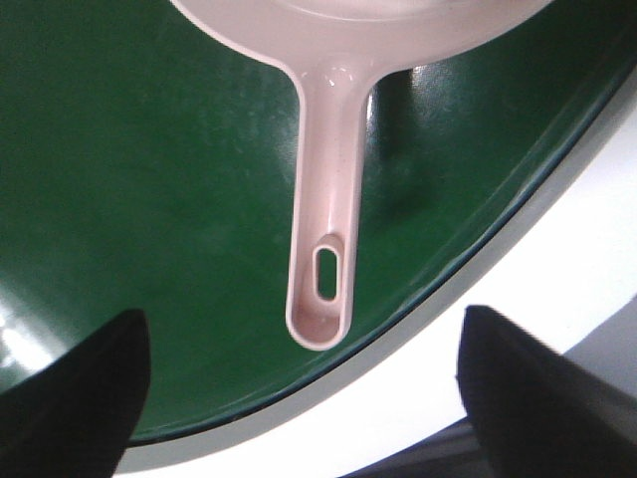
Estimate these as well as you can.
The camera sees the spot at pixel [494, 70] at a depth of 246 millimetres.
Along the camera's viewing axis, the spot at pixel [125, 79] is 320 millimetres out.
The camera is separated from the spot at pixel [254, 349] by 388 millimetres.
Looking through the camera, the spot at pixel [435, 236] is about 295 millimetres away.
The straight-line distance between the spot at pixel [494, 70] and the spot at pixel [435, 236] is 99 millimetres.
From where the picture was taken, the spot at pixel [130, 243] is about 383 millimetres away.
